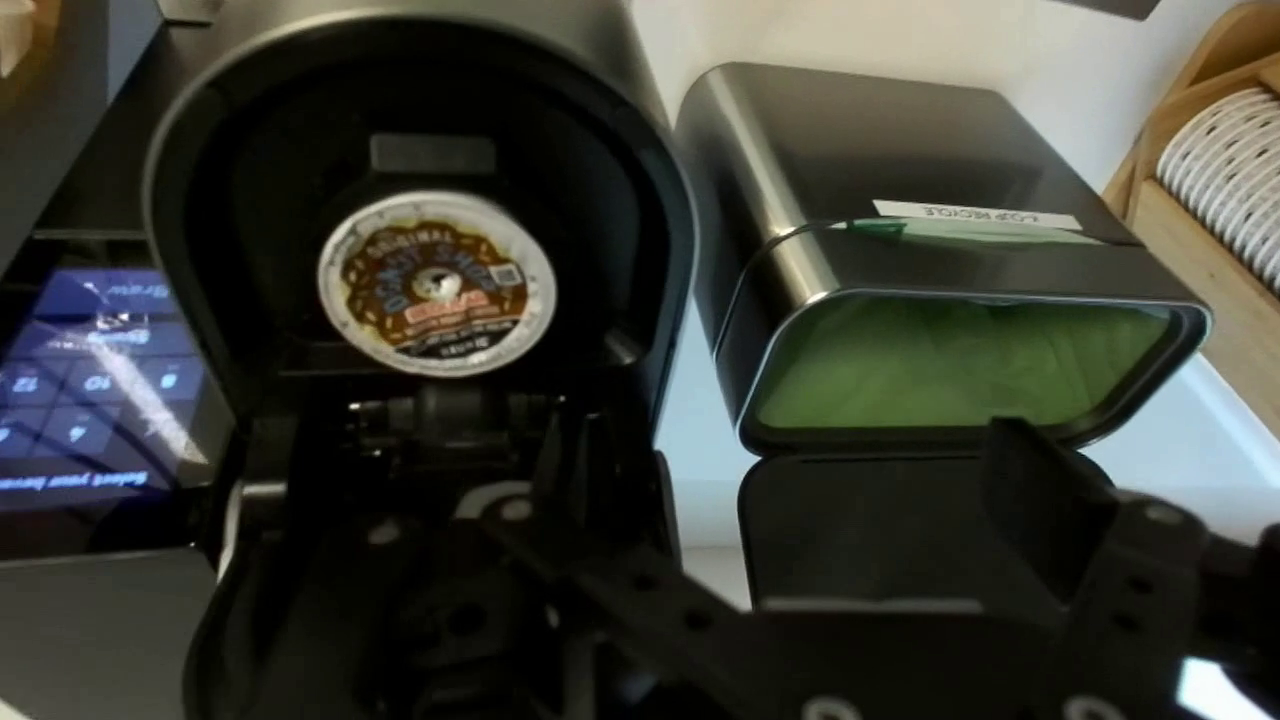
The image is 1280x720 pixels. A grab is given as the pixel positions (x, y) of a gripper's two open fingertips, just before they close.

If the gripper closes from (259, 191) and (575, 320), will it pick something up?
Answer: Yes

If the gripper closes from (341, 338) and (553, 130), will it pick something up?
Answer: Yes

